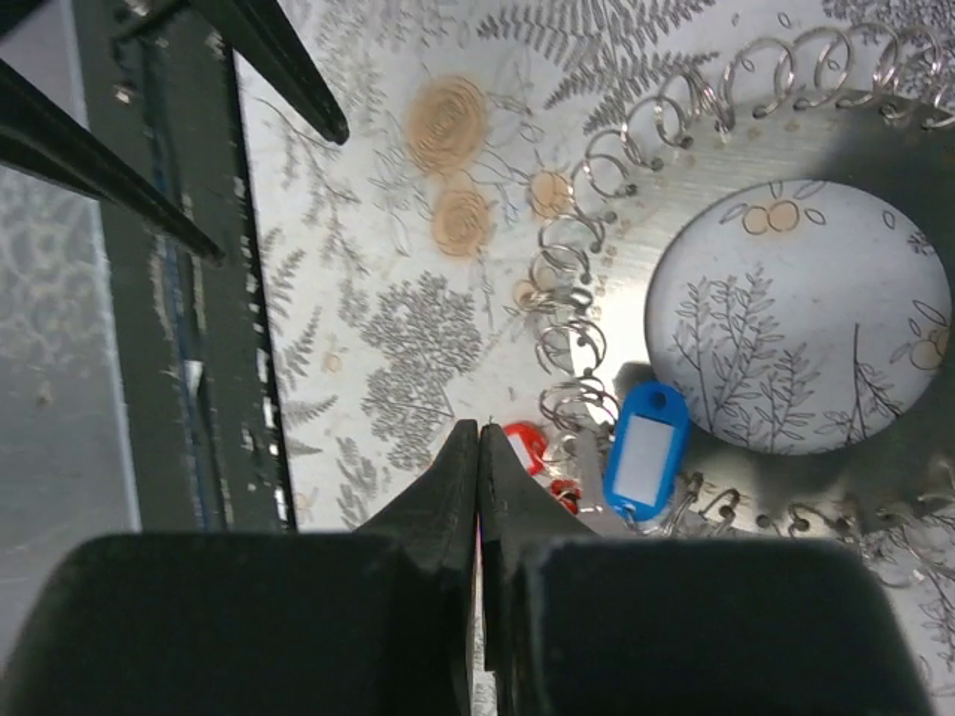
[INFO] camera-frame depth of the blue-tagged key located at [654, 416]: 195 millimeters
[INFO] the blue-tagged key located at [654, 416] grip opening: 23 millimeters
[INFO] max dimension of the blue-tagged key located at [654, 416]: 47 millimeters
